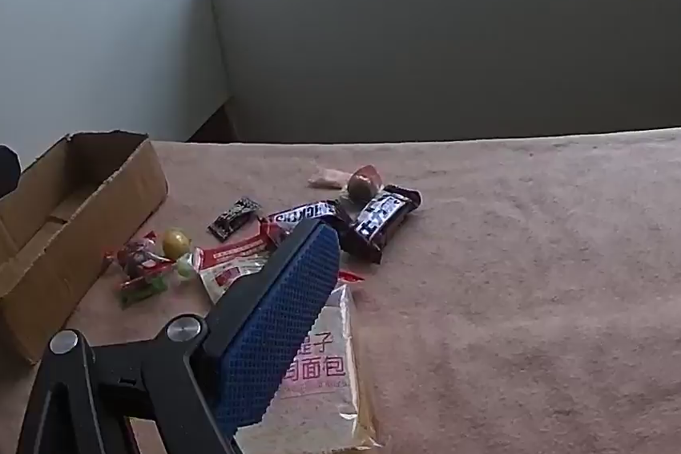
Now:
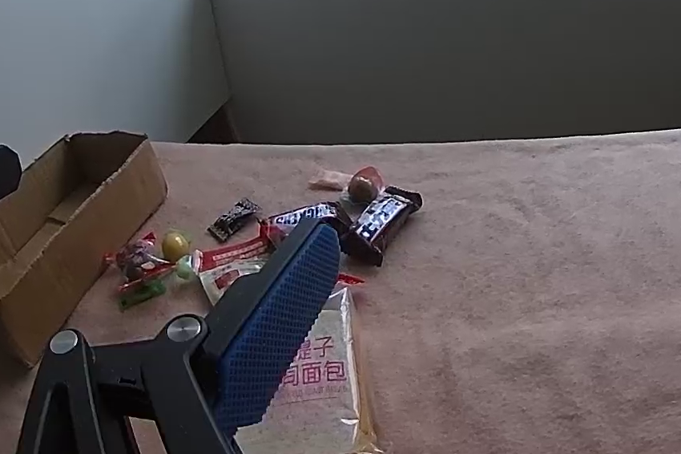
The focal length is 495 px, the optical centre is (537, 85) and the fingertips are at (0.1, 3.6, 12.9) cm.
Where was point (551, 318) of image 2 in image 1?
[548, 314]
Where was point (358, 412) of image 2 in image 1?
[357, 407]
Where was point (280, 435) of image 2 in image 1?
[280, 430]
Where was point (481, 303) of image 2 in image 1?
[479, 299]
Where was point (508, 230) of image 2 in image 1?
[506, 227]
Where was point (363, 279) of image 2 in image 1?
[362, 276]
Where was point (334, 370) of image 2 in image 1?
[333, 366]
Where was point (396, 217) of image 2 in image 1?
[395, 215]
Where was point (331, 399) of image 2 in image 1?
[330, 394]
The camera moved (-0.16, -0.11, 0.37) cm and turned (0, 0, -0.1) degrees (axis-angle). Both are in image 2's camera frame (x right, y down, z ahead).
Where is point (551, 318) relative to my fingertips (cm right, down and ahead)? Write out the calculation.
Match in image 1: (548, 314)
Lens distortion: too large to triangulate
Estimated depth ≈ 28.3 cm
Right of the camera ≈ 0.9 cm
Down from the camera ≈ 14.5 cm
From the fingertips = (right, down, depth) - fingertips = (0.9, 14.5, 28.3) - (0.1, 3.6, 12.9) = (0.8, 10.9, 15.4) cm
Between the fingers? no
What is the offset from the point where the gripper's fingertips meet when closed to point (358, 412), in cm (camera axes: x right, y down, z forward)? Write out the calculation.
Match in image 1: (357, 407)
Lens distortion: too large to triangulate
Estimated depth ≈ 18.3 cm
Right of the camera ≈ -8.4 cm
Down from the camera ≈ 15.3 cm
From the fingertips = (right, down, depth) - fingertips = (-8.4, 15.3, 18.3) - (0.1, 3.6, 12.9) = (-8.5, 11.7, 5.4) cm
Between the fingers? no
